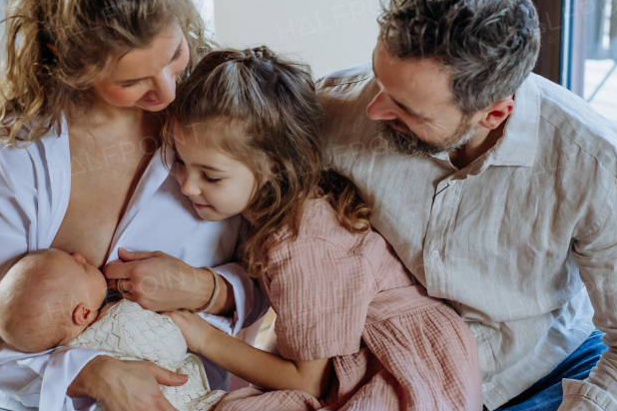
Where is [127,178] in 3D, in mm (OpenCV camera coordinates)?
(-262, -40, 1733)

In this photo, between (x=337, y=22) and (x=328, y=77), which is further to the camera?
(x=337, y=22)

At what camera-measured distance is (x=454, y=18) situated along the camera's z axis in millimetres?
1455

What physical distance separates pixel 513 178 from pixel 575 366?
1.17ft

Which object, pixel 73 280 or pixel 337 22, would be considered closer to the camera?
pixel 73 280

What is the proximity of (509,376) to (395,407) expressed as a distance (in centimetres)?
23

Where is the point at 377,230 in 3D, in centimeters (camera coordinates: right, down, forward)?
(10, 4, 172)

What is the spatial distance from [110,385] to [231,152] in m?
0.35

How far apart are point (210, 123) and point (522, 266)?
48 centimetres

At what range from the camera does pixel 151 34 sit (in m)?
1.55

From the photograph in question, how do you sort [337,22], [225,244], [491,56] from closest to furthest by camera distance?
[491,56]
[225,244]
[337,22]

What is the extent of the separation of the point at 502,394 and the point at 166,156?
0.60 metres

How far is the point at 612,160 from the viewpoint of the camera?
5.21 ft

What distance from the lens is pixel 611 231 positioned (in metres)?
1.60

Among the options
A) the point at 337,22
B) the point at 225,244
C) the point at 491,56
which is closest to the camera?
the point at 491,56

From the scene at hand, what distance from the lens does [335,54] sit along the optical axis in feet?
8.75

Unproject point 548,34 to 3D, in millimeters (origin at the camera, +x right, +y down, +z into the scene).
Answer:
(516, -368, 2615)

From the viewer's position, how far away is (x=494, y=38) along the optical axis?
1.47m

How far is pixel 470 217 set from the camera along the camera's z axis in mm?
1665

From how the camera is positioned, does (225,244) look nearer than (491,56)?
No

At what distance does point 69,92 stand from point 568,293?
0.77 m

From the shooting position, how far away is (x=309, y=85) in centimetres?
167

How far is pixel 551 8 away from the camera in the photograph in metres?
2.59
